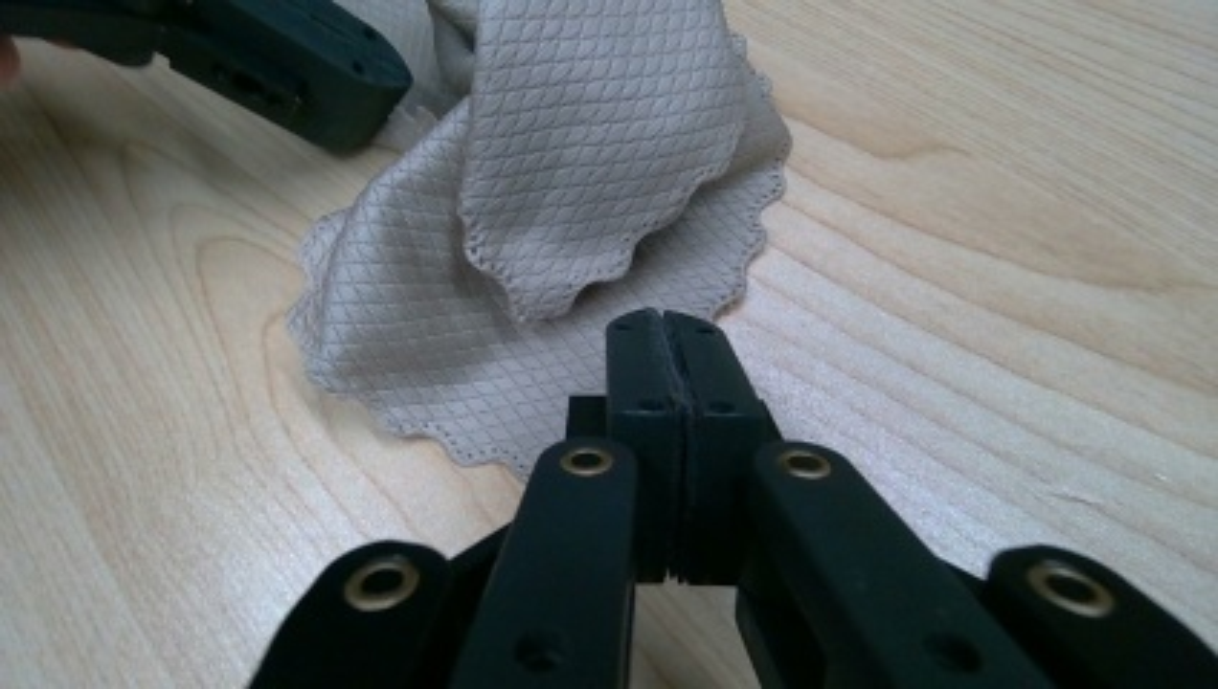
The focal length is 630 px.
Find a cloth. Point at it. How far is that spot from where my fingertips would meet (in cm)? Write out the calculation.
Where the fingertips would meet: pixel (656, 392), depth ≈ 11.2 cm
Cloth: pixel (561, 213), depth ≈ 11.1 cm
Ahead = object depth - fingertip depth = 11.1 - 11.2 = -0.1 cm
Right of the fingertips ≈ -1.7 cm
Down from the fingertips ≈ -3.2 cm
Straight-line distance = sqrt(ahead^2 + right^2 + down^2) = sqrt((-0.1)^2 + (-1.7)^2 + (-3.2)^2) = 3.6 cm
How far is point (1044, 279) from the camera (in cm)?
12.0
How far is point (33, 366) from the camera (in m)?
0.128
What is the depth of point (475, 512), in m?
0.107
